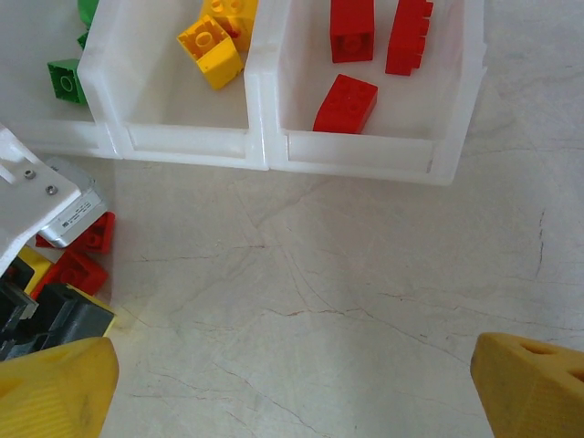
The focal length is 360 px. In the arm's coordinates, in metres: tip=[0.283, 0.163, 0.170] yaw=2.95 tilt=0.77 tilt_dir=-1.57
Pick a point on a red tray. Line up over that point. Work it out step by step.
Red tray: at (365, 151)
Where the gripper would land: (335, 338)
Error right in the image ≈ 0.027 m
Error up in the image ≈ 0.113 m
Image right, in the arm's axes = (cos(yaw), sin(yaw)) = (cos(2.95), sin(2.95)) = (-0.982, 0.190)
Image up, in the arm's axes = (-sin(yaw), cos(yaw)) = (-0.190, -0.982)
Move = error right × image right + error up × image up = 0.027 × (-0.982, 0.190) + 0.113 × (-0.190, -0.982) = (-0.048, -0.106) m
New position = tip + move = (0.283, 0.163) + (-0.048, -0.106) = (0.235, 0.057) m
Distance to move = √((-0.048)² + (-0.106)²) = 0.116 m
Lined up already (within 0.02 m)? 0.116 ≥ 0.02, so no
